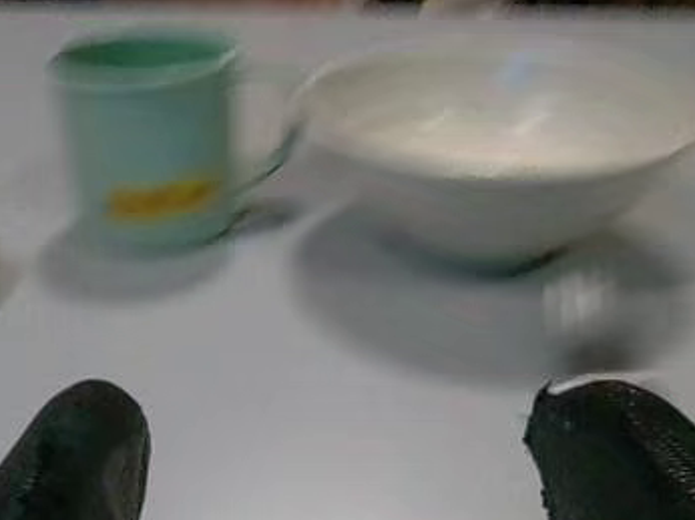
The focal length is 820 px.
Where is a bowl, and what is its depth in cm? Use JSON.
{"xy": [505, 151], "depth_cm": 37.2}
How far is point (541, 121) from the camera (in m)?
0.37
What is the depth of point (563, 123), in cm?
36.9
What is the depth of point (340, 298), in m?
0.33
